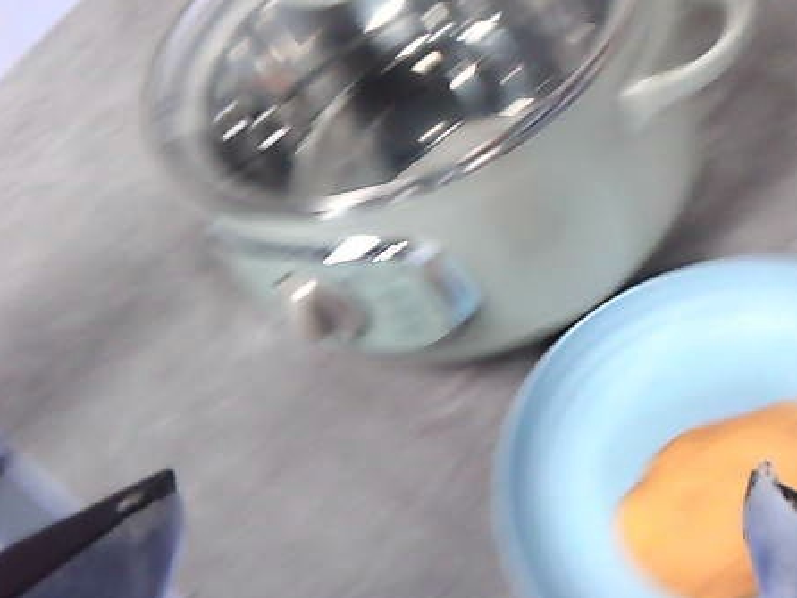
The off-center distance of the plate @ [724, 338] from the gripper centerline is 5in right.
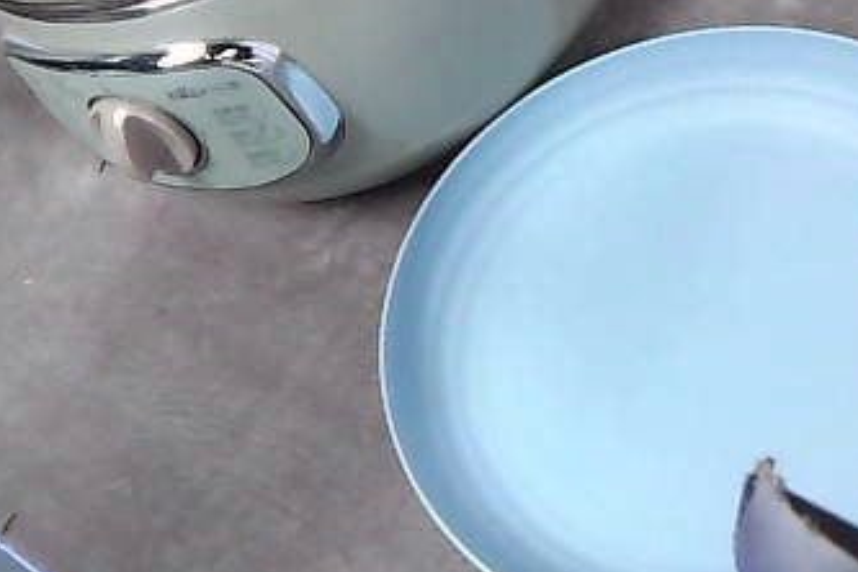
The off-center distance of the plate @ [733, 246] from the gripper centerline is 5in right.
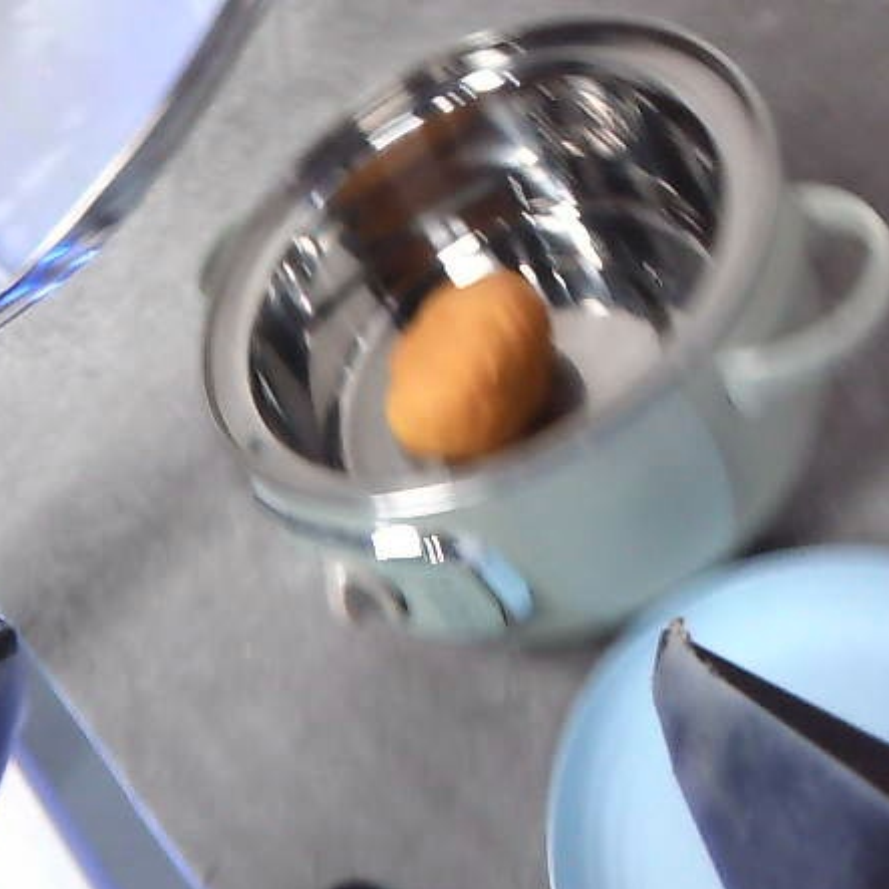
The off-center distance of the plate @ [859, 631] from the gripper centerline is 7in right.
